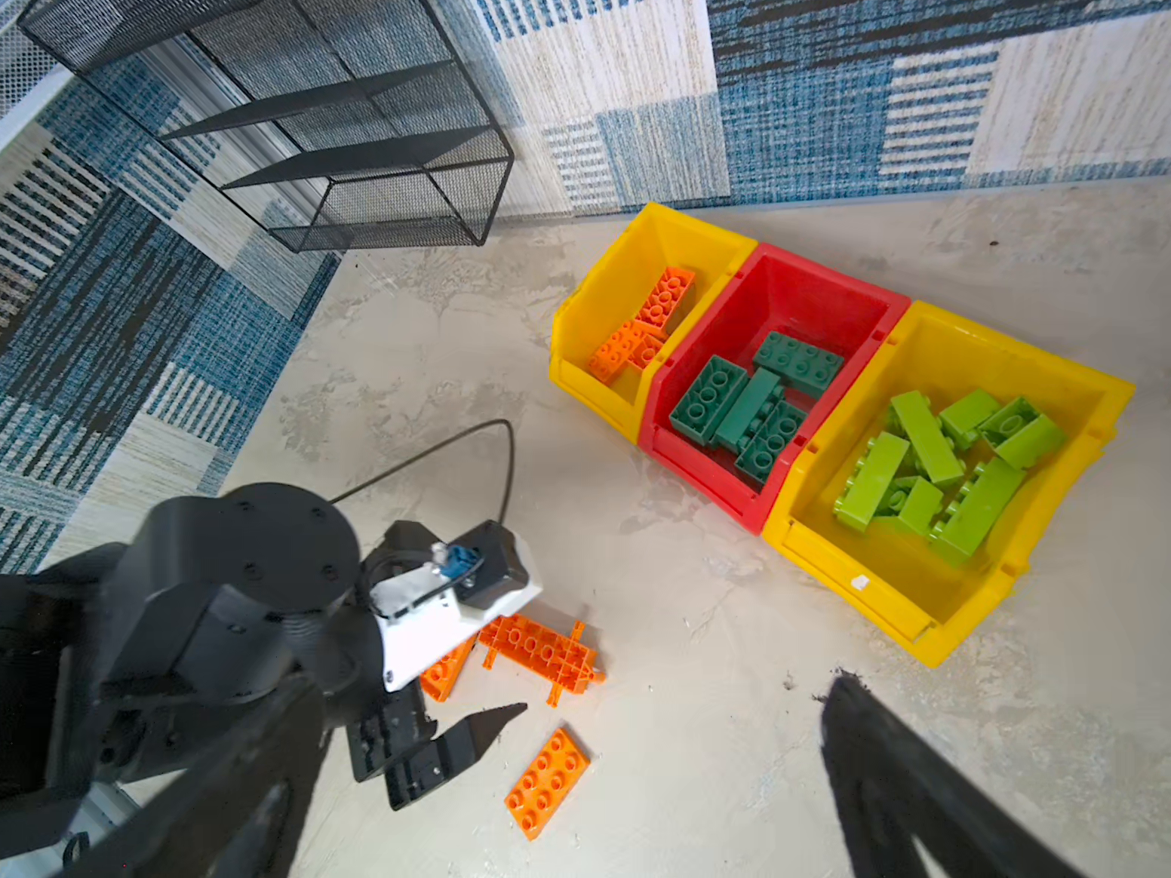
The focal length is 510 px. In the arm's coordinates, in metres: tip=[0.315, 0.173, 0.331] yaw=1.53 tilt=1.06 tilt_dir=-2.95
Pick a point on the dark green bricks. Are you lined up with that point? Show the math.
Dark green bricks: at (750, 402)
Spot straight below the gripper: (745, 742)
Gap right in the image ~ 0.046 m
Gap up in the image ~ 0.216 m
Image right, in the arm's axes = (cos(yaw), sin(yaw)) = (cos(1.53), sin(1.53)) = (0.041, 0.999)
Image up, in the arm's axes = (-sin(yaw), cos(yaw)) = (-0.999, 0.041)
Move = gap right * image right + gap up * image up = 0.046 * (0.041, 0.999) + 0.216 * (-0.999, 0.041) = (-0.214, 0.055) m
Goal = tip + move = (0.315, 0.173) + (-0.214, 0.055) = (0.101, 0.228) m
Length of the move = sqrt((-0.214)**2 + 0.055**2) = 0.221 m
Lined up (within 0.02 m)? 0.221 >= 0.02, so no
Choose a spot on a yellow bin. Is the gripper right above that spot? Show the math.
Yellow bin: at (608, 293)
Spot straight below the gripper: (745, 742)
Gap right in the image ~ -0.059 m
Gap up in the image ~ 0.348 m
Image right, in the arm's axes = (cos(yaw), sin(yaw)) = (cos(1.53), sin(1.53)) = (0.041, 0.999)
Image up, in the arm's axes = (-sin(yaw), cos(yaw)) = (-0.999, 0.041)
Move = gap right * image right + gap up * image up = -0.059 * (0.041, 0.999) + 0.348 * (-0.999, 0.041) = (-0.350, -0.045) m
Goal = tip + move = (0.315, 0.173) + (-0.350, -0.045) = (-0.035, 0.128) m
Length of the move = sqrt((-0.350)**2 + (-0.045)**2) = 0.353 m
Lined up (within 0.02 m)? 0.353 >= 0.02, so no
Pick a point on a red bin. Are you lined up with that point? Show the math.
Red bin: at (797, 293)
Spot straight below the gripper: (745, 742)
Gap right in the image ~ 0.099 m
Gap up in the image ~ 0.292 m
Image right, in the arm's axes = (cos(yaw), sin(yaw)) = (cos(1.53), sin(1.53)) = (0.041, 0.999)
Image up, in the arm's axes = (-sin(yaw), cos(yaw)) = (-0.999, 0.041)
Move = gap right * image right + gap up * image up = 0.099 * (0.041, 0.999) + 0.292 * (-0.999, 0.041) = (-0.288, 0.111) m
Goal = tip + move = (0.315, 0.173) + (-0.288, 0.111) = (0.027, 0.284) m
Length of the move = sqrt((-0.288)**2 + 0.111**2) = 0.309 m
Lined up (within 0.02 m)? 0.309 >= 0.02, so no
